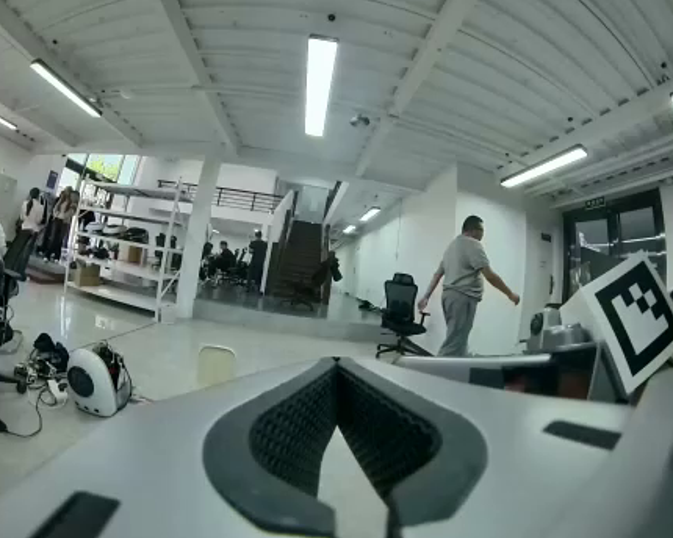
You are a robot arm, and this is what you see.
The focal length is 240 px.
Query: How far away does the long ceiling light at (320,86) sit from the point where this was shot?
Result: 1.52 m
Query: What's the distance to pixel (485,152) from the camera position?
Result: 2.58 m
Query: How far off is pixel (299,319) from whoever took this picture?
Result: 3.51 m
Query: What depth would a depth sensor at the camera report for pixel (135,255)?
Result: 5.09 m
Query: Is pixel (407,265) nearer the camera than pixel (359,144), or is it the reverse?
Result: pixel (359,144)
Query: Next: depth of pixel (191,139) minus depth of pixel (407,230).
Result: -1.15 m
